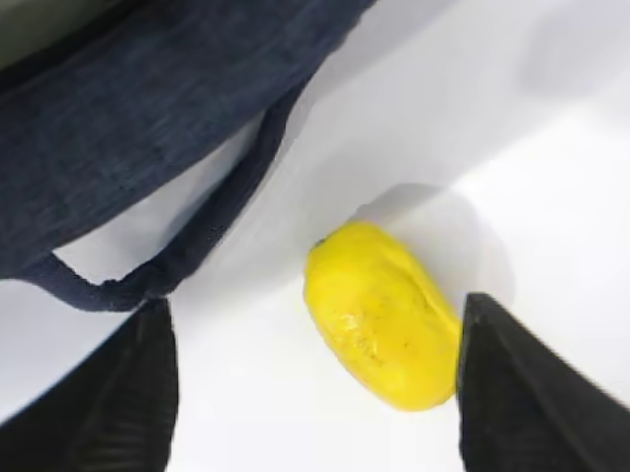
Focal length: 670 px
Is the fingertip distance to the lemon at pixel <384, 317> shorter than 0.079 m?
no
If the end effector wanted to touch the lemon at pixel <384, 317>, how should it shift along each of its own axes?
0.026 m to the right, 0.057 m down, 0.090 m forward
